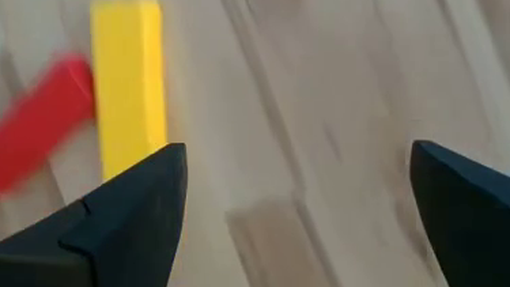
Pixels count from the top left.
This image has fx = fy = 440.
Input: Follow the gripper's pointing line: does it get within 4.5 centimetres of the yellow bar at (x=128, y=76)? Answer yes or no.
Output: no
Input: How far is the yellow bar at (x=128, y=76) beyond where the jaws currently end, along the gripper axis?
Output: approx. 3 inches
